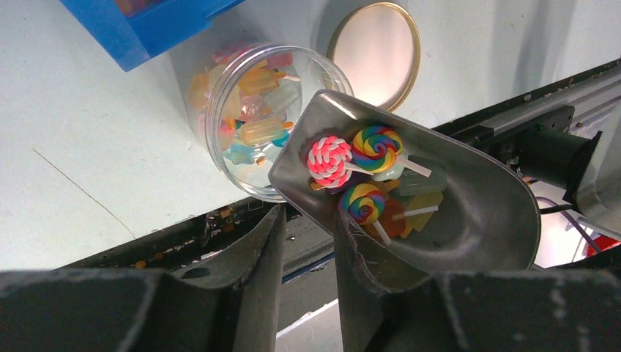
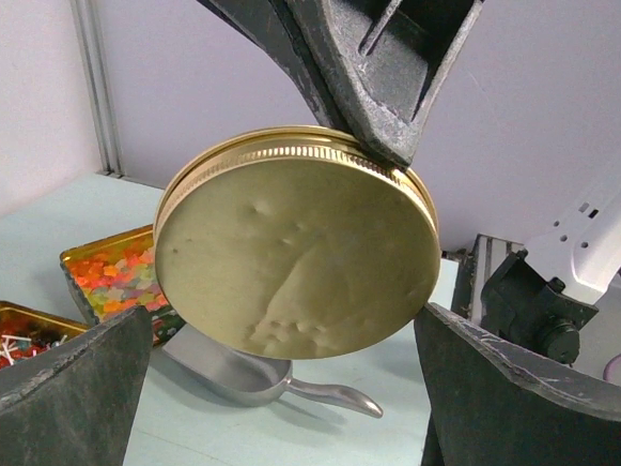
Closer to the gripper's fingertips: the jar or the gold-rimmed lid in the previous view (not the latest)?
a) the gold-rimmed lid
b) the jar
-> b)
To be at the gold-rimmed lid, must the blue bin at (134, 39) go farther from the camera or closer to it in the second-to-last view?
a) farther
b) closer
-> a)
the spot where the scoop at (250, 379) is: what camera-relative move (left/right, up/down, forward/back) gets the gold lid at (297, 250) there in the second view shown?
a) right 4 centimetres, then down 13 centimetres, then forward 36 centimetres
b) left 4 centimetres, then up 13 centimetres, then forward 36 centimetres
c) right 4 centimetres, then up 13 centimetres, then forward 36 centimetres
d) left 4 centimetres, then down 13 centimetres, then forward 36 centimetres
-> d)
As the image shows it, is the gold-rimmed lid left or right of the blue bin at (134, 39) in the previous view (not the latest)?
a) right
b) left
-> a)
